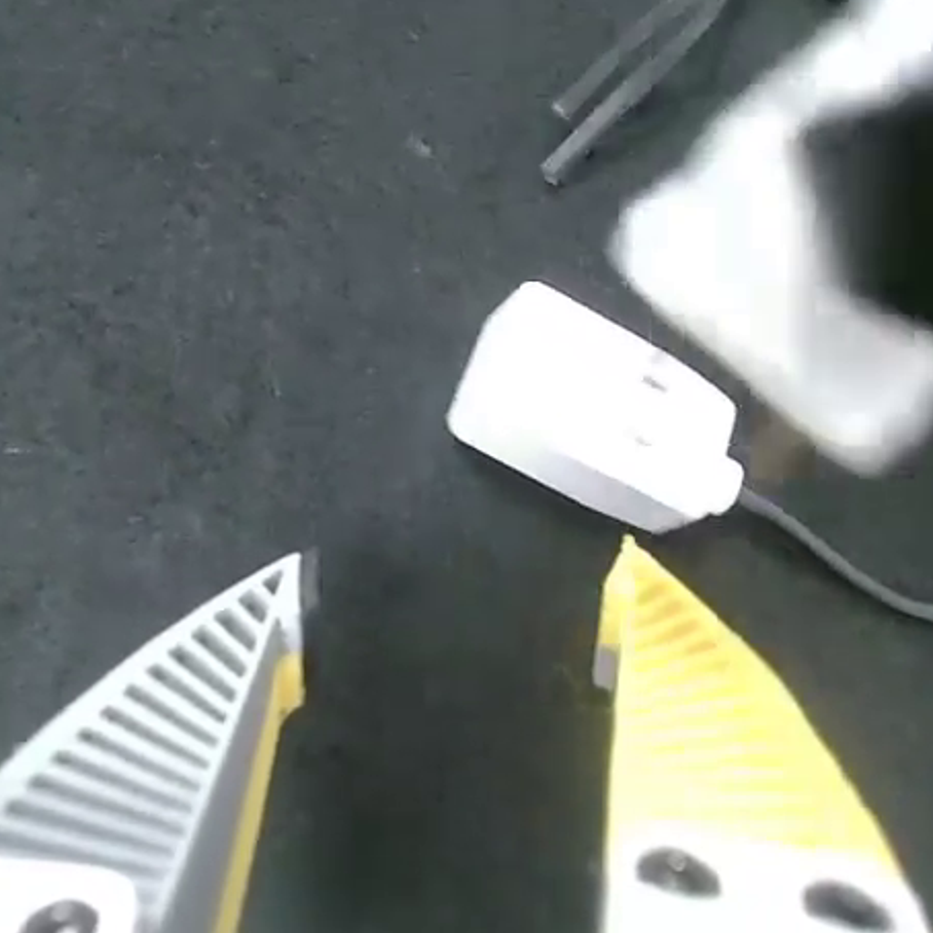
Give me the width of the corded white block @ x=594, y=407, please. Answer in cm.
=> 3.3 centimeters
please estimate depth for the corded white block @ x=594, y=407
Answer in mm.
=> 170 millimeters
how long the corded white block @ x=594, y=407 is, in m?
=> 0.058 meters
